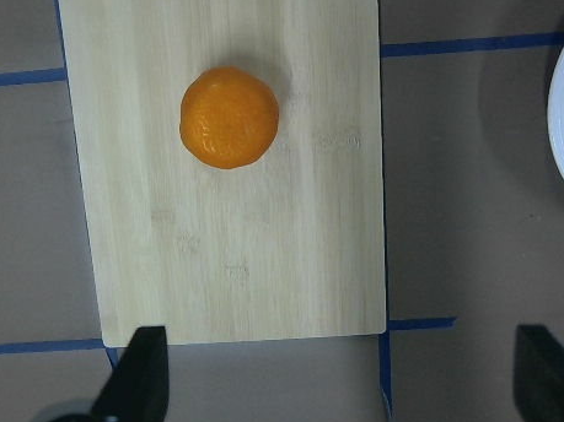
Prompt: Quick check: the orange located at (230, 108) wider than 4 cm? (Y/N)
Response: Y

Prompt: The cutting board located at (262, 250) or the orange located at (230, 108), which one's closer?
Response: The orange

